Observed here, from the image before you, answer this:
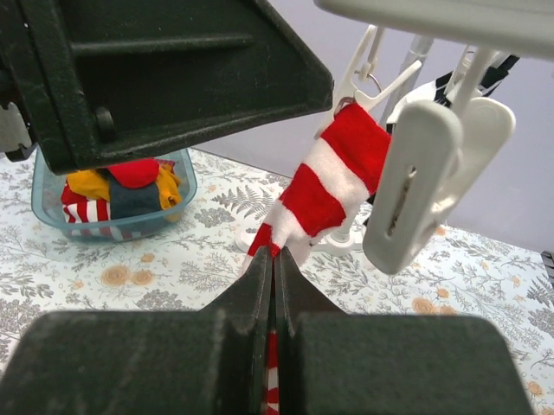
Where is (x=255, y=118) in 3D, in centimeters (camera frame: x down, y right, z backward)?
(-2.8, -0.6, -10.2)

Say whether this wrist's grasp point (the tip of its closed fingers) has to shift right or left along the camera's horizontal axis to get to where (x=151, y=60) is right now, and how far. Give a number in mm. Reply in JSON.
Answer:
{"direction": "left", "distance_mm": 30}

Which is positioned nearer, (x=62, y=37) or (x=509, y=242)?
(x=62, y=37)

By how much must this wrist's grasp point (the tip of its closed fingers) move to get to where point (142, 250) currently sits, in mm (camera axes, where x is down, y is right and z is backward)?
(46, -223, -414)

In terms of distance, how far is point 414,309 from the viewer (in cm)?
55.0

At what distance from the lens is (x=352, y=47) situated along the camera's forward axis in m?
0.587

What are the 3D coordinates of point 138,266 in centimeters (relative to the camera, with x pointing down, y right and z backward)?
(8.8, -22.2, -53.9)

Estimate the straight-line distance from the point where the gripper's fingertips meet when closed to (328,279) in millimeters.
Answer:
441

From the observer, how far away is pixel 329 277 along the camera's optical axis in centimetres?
57.4

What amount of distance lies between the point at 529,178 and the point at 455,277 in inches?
9.09

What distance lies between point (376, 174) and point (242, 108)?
6.2cm

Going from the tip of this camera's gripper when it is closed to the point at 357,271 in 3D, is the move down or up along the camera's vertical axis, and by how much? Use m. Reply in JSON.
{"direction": "down", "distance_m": 0.086}

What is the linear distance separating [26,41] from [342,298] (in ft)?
1.761

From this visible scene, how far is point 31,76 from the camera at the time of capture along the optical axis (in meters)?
0.063

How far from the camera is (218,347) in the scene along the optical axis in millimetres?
36

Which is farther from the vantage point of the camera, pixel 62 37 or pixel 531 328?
pixel 531 328

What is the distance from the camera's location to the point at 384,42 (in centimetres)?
56.7

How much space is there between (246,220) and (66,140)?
22.75 inches

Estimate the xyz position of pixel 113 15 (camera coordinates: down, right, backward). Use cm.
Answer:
(-4.4, -3.7, -7.6)

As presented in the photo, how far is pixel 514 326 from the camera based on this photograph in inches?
21.73

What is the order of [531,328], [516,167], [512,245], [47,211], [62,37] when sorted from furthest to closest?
1. [512,245]
2. [516,167]
3. [531,328]
4. [47,211]
5. [62,37]

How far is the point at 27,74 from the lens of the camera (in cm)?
6.3

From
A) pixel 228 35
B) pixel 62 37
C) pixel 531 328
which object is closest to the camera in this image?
pixel 62 37

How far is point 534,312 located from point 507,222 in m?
0.190

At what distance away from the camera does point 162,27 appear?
0.082m

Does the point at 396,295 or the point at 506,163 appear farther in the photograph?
the point at 506,163

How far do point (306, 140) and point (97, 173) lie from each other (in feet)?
1.331
